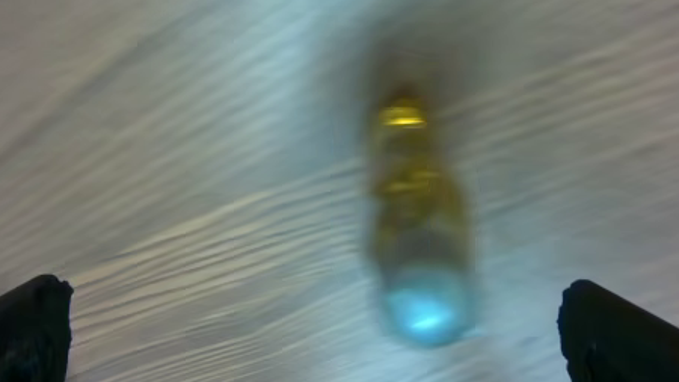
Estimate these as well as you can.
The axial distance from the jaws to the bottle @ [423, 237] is 11.2 centimeters.
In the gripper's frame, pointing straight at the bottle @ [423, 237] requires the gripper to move down.
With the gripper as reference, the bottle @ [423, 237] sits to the right.
